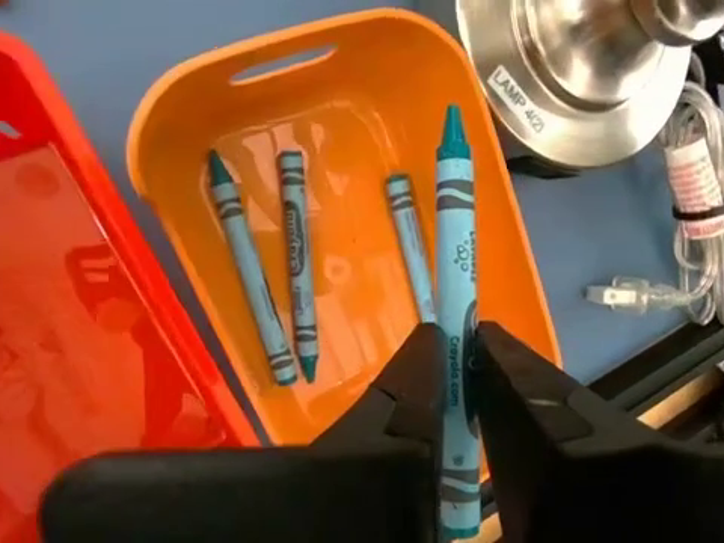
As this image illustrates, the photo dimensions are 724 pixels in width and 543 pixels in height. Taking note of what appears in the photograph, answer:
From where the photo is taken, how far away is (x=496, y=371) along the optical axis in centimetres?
8.1

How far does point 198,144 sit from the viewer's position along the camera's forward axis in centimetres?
17.6

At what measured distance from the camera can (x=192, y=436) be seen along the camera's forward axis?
194 millimetres

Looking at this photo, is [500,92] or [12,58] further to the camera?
[500,92]

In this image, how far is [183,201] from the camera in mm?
175

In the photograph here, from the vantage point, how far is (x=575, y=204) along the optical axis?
24.2 centimetres

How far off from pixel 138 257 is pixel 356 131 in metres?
0.102

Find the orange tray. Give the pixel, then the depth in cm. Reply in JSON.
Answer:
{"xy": [184, 106], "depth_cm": 14.4}

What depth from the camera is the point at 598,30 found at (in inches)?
6.69

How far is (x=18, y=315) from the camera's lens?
0.172 m

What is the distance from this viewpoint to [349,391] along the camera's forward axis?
21.2 cm

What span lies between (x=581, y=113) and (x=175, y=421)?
7.88 inches

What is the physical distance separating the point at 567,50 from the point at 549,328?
0.105 m

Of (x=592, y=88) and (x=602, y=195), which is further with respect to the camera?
(x=602, y=195)

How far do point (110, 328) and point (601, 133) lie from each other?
20.5 centimetres

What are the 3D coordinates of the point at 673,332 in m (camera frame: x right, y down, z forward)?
(0.186, 0.037, 0.277)

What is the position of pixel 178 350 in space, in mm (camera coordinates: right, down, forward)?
(-66, 29, 187)

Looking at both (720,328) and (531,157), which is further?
(720,328)
